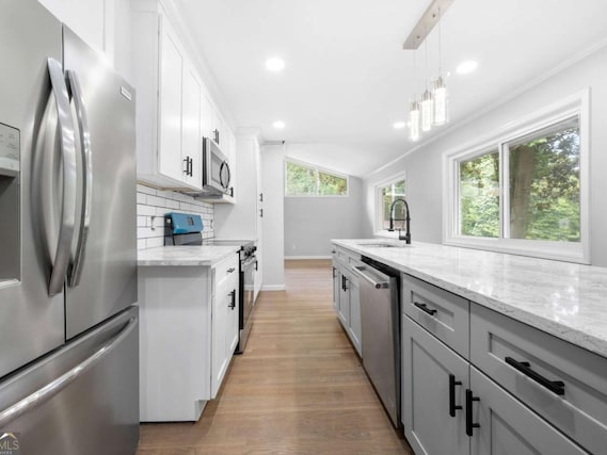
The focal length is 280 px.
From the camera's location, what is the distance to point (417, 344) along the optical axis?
1.19 meters

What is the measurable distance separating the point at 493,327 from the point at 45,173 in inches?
48.5

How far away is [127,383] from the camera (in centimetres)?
108

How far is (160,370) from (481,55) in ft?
9.87

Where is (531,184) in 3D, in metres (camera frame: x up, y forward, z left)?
(0.41, 2.71, -2.16)

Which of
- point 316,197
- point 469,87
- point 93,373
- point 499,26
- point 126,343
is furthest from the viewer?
point 316,197

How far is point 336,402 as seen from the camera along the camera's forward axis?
1.69m

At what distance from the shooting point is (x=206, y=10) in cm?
172

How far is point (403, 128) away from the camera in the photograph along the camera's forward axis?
12.9 feet

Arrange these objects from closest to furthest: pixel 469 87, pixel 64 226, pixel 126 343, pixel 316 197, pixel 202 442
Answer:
pixel 64 226 < pixel 126 343 < pixel 202 442 < pixel 469 87 < pixel 316 197

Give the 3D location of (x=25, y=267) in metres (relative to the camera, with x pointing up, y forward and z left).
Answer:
(-0.10, 0.63, 0.66)

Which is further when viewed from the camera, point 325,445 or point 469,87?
point 469,87

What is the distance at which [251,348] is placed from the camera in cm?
236

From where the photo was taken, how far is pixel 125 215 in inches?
41.9

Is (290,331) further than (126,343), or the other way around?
(290,331)

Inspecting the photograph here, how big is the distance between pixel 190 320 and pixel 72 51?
1.21m

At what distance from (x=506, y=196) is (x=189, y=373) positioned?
131 inches

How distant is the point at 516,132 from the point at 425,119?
165cm

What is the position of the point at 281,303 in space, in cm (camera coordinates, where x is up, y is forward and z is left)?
(-103, 375, 31)

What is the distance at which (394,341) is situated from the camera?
1.37 meters

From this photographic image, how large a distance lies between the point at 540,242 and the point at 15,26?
3.46 metres

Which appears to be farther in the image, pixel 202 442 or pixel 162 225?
pixel 162 225

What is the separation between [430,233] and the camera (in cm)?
425
